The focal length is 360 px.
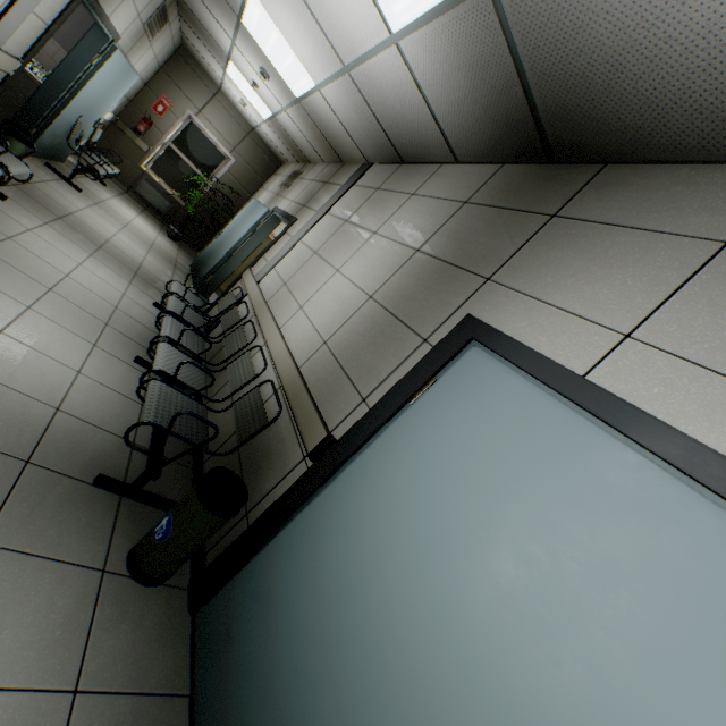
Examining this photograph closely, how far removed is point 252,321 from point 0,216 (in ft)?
8.45

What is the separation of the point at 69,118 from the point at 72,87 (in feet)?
1.77

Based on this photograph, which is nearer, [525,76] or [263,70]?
[525,76]

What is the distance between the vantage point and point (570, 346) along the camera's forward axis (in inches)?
58.7

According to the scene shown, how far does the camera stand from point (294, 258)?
441 cm

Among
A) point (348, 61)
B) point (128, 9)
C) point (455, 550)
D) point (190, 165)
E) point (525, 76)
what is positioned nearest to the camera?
point (455, 550)

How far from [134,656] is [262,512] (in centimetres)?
78

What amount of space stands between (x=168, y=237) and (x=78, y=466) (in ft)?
25.9

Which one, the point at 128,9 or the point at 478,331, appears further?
the point at 128,9

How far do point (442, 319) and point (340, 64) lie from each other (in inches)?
113

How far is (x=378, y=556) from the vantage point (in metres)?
1.47

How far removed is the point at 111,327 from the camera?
3.55 metres

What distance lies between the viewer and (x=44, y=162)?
5758mm

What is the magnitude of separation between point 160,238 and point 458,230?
297 inches

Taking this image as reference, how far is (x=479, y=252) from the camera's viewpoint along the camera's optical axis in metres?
2.22

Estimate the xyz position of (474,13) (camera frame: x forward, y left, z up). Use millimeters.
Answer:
(1878, -578, 1810)

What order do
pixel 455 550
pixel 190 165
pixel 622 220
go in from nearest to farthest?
pixel 455 550 < pixel 622 220 < pixel 190 165

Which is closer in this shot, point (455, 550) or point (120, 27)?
point (455, 550)

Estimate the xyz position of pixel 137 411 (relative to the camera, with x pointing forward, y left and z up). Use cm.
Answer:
(290, 180, -38)

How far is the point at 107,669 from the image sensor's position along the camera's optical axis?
4.91ft

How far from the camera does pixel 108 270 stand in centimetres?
450

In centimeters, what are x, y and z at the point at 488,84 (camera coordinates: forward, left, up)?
(217, -75, 166)

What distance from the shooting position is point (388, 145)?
385 centimetres
